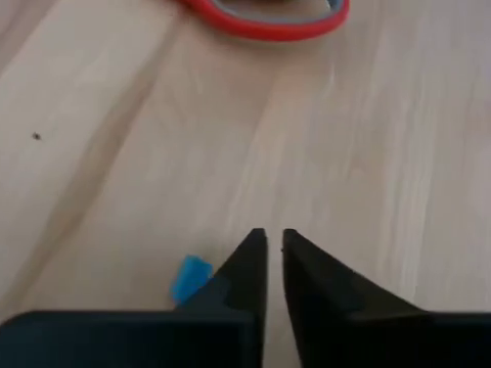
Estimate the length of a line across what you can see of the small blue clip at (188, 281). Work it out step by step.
True size ≈ 1.8 cm
Endpoints: (174, 303), (203, 259)
Size in the image = √((203 - 174)² + (303 - 259)²) = 53 px
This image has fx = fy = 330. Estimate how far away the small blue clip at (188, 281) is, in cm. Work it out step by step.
Distance from the camera = focal length · true size / size in the image = 330 · 1.8 / 53 = 11.2 cm
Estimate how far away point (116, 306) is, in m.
0.110
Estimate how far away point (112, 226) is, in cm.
11.6
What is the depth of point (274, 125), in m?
0.147
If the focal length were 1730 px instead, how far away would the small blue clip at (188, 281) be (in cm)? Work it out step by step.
Distance from the camera = focal length · true size / size in the image = 1730 · 1.8 / 53 = 58.8 cm
